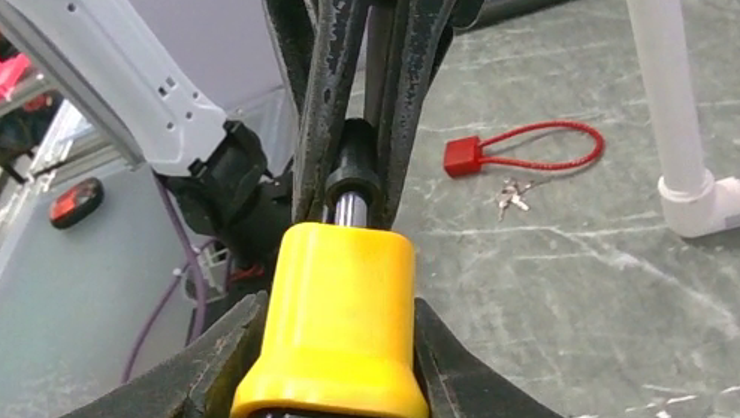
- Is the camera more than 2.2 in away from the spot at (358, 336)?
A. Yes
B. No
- A
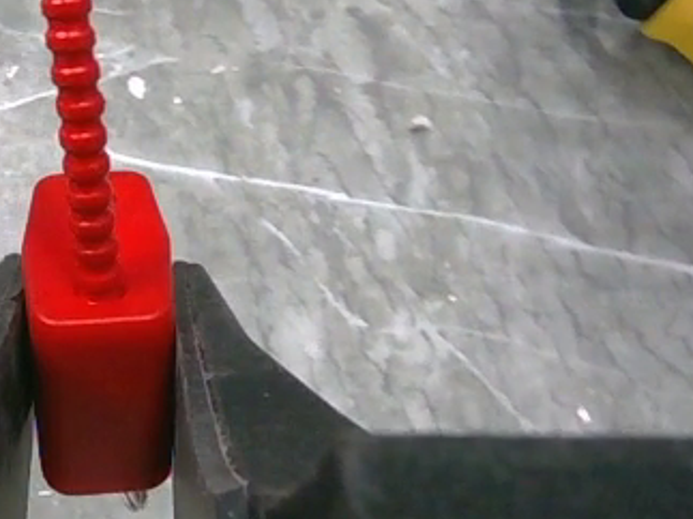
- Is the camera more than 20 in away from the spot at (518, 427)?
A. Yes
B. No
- B
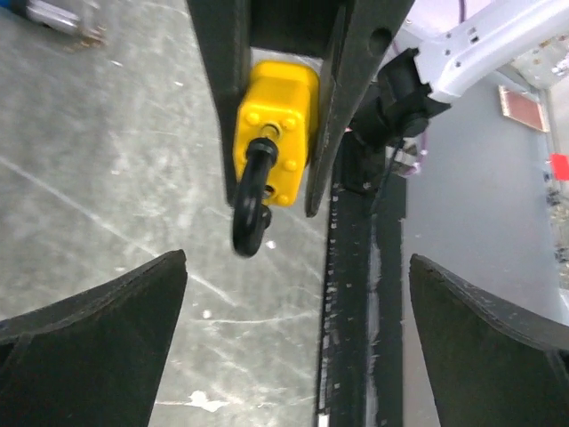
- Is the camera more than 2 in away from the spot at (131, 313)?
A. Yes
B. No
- A
